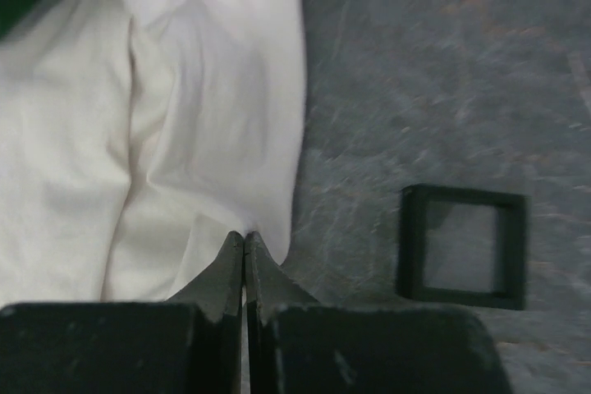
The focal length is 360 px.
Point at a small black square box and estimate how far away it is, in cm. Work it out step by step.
Location: (505, 297)
Opposite edges: (400, 242), (524, 250)
Span in pixels = sqrt((524 - 400)^2 + (250 - 242)^2) = 124 px
Real span: about 7.2 cm
Distance = focal length * real span / span in pixels = 360 * 7.2 / 124 = 20.9 cm
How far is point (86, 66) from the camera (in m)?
0.216
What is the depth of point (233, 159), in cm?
19.9
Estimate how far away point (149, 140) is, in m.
0.216
